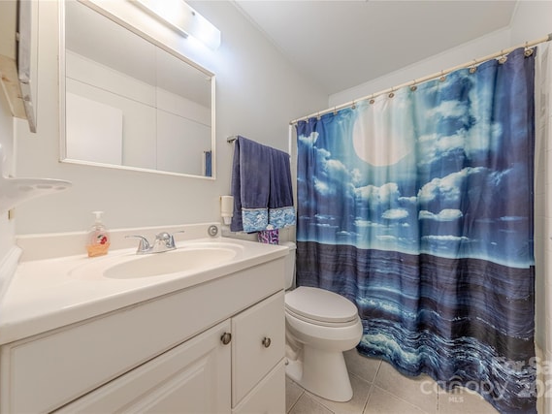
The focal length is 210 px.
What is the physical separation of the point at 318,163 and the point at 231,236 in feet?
2.88

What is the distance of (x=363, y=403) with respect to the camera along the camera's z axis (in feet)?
3.39

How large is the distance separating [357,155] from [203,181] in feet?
3.42

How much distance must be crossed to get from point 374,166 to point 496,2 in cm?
111

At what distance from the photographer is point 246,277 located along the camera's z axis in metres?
0.68

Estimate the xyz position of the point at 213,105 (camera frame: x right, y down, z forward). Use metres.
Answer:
(-0.33, -0.55, 1.15)

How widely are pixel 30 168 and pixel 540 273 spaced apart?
87.8 inches

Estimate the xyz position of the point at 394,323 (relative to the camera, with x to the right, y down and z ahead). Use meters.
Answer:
(0.74, 0.73, 1.28)

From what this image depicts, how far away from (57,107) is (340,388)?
1.70 metres

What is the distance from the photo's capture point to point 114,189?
0.83 meters

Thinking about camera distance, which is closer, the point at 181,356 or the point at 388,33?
the point at 181,356

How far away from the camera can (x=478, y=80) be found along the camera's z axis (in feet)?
3.42

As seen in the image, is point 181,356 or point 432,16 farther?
point 432,16

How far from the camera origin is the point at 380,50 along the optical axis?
1.55 m

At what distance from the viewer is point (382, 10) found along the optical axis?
4.05 ft

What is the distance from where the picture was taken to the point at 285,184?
1.48 metres

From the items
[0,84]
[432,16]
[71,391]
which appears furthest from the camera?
[432,16]

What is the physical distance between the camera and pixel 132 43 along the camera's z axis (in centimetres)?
91

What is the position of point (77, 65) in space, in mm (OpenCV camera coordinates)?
(-710, -507, 769)

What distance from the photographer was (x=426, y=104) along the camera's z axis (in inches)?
47.2

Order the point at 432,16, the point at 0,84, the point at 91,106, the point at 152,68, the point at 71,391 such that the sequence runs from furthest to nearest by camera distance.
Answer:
the point at 432,16
the point at 152,68
the point at 91,106
the point at 0,84
the point at 71,391

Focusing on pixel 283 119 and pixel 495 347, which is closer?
pixel 495 347

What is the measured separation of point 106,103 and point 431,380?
6.86ft
